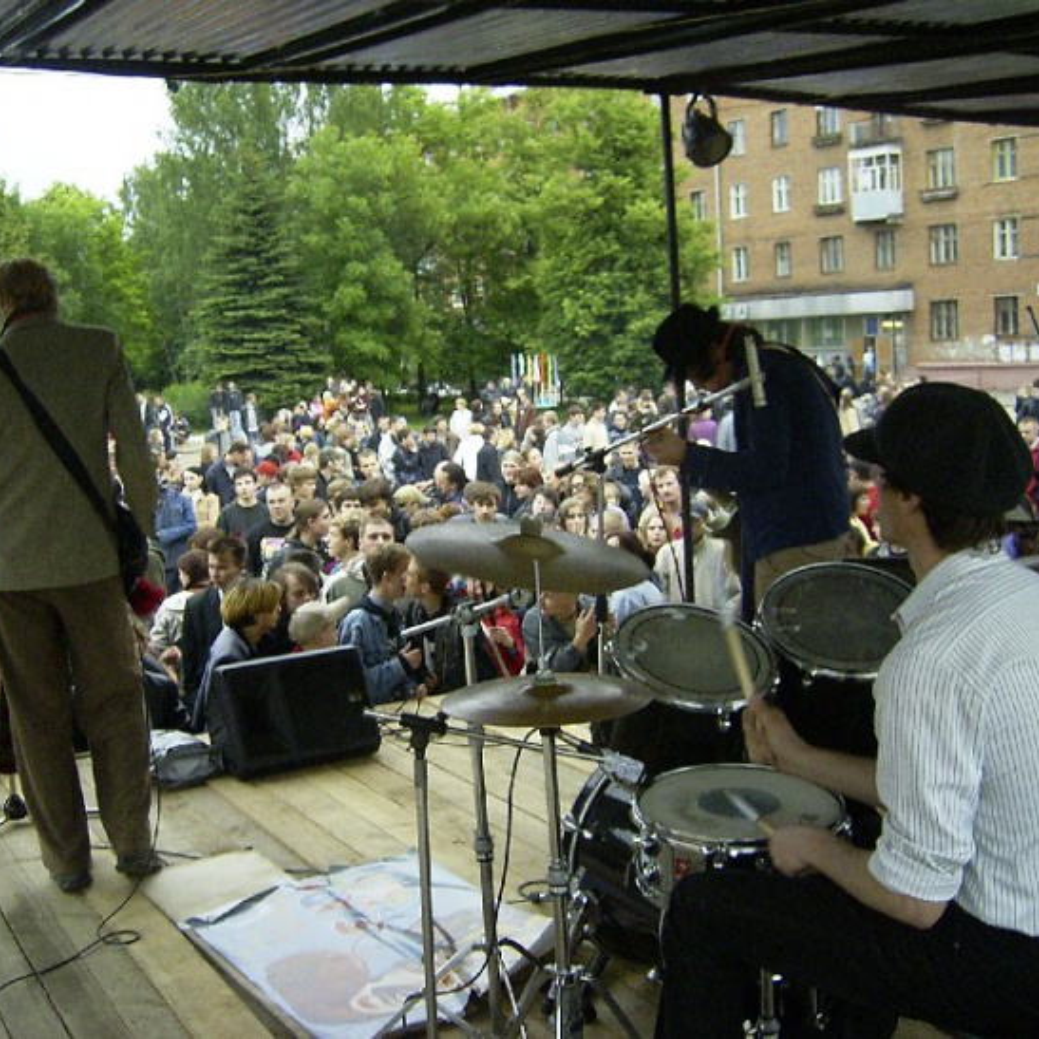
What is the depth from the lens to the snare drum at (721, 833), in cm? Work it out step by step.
Edge pixels: (636, 886), (842, 802)
Real size parallel to the image plane ≈ 40.6 cm
Apparent size = √((842 - 636)² + (886 - 802)²) = 222 px
Focal length ≈ 1430 px
Depth = focal length × real size / apparent size = 1430 × 40.6 / 222 = 261.5 cm
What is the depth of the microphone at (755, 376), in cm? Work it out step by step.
Edge pixels: (749, 336), (760, 407)
Real size parallel to the image plane ≈ 15.6 cm
Apparent size = √((760 - 749)² + (407 - 336)²) = 72 px
Depth = focal length × real size / apparent size = 1430 × 15.6 / 72 = 309.8 cm
